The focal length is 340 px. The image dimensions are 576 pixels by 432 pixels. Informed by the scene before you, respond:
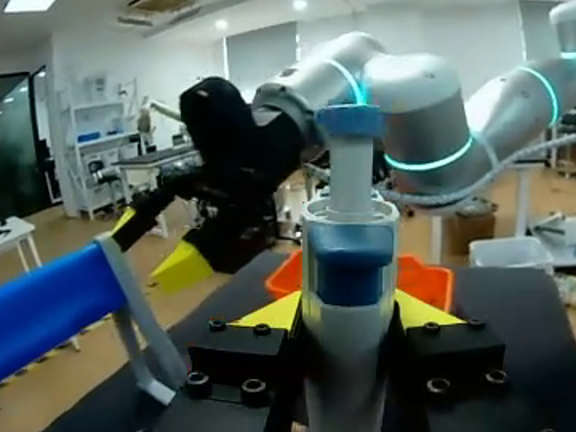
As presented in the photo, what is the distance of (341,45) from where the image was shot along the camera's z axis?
1.202ft

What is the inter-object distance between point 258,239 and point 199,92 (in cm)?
256.5

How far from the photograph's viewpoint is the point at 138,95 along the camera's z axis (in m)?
4.766

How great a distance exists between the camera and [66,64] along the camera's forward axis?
363.5 cm

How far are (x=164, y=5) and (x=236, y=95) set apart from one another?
4.398 meters

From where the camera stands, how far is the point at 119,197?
4.274 meters

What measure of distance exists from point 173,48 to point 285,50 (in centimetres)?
202.9

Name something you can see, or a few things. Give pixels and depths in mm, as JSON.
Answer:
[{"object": "pipette", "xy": [349, 247], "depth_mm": 81}]

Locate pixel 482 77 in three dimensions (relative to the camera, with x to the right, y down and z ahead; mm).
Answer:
(2816, -1986, 4070)

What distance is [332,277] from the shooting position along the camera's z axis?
0.276 ft

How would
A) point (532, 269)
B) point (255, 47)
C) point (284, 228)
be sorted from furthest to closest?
point (255, 47), point (284, 228), point (532, 269)

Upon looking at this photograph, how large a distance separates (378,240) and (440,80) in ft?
0.838

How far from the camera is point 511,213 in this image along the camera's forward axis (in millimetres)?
2569

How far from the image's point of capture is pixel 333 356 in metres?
0.093

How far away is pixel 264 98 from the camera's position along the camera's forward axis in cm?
32.6

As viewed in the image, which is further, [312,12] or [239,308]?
[312,12]

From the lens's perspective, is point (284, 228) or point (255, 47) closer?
point (284, 228)

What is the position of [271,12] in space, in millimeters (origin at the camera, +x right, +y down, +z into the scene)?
(-350, -2996, 4404)
